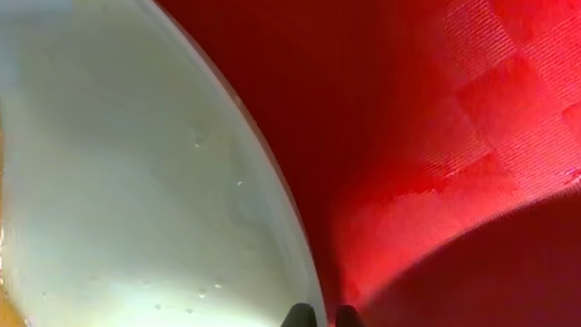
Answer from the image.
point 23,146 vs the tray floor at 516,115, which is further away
Point 23,146.
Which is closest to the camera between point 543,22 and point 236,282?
Point 543,22.
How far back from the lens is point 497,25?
7.4 centimeters.
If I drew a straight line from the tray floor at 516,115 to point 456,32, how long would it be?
1.8 centimeters.
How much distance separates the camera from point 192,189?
9.9 centimeters.
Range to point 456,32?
7.7 centimeters.
